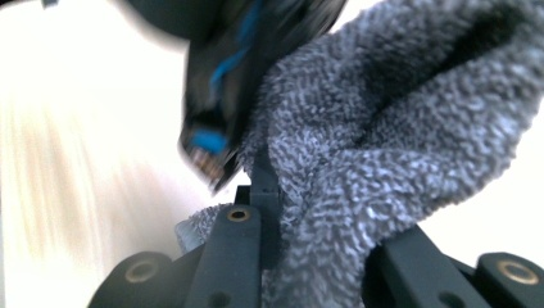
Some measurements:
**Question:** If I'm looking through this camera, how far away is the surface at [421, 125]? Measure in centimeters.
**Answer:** 6.7 centimetres.

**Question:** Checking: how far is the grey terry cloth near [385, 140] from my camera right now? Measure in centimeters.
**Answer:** 7.6 centimetres.

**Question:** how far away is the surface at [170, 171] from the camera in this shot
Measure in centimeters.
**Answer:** 22.1 centimetres.

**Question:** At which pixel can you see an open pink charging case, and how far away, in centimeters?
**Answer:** I don't see an open pink charging case.

